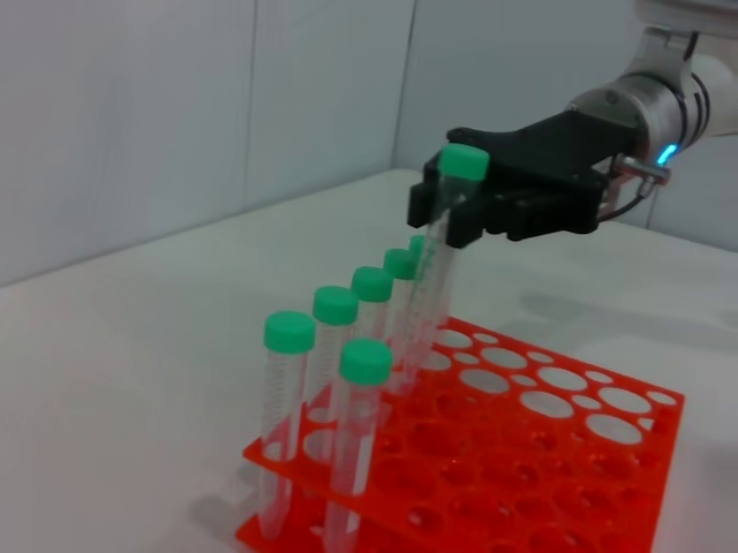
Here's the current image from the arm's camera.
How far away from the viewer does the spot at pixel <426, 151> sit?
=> 108.0 cm
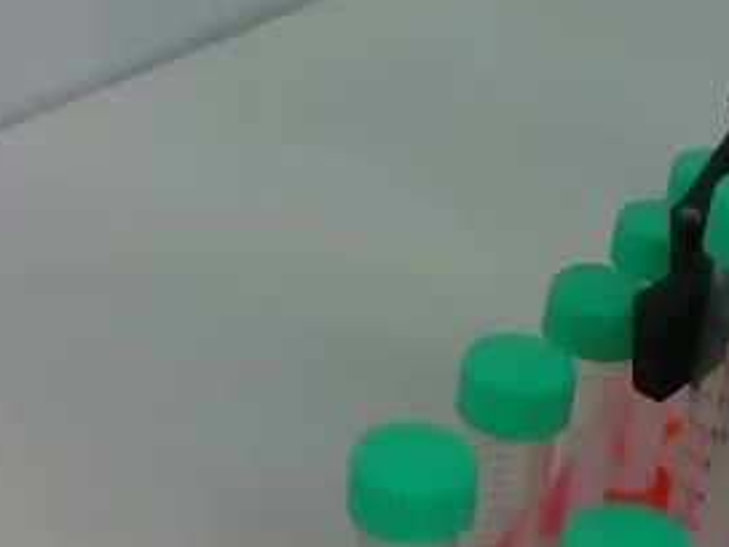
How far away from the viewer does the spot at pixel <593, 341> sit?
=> 31.7 cm
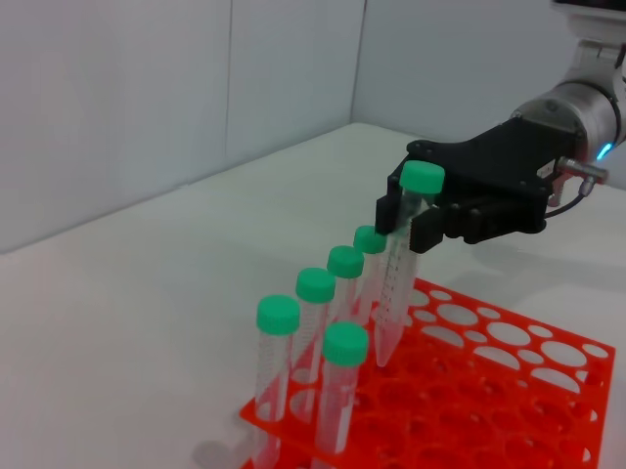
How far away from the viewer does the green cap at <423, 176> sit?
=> 33.4 cm
